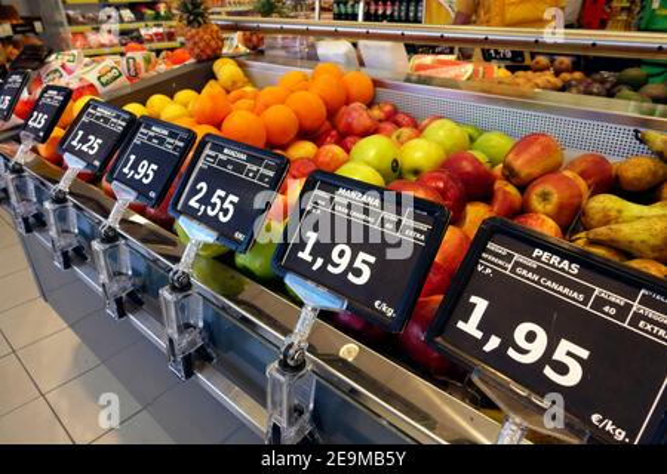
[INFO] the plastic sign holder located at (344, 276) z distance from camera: 511 mm
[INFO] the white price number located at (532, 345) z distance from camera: 438 mm
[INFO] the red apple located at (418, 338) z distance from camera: 565 mm
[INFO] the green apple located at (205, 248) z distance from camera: 712 mm
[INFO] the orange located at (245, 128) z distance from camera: 863 mm
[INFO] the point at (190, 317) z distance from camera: 672 mm
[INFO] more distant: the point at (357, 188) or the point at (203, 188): The point at (203, 188)
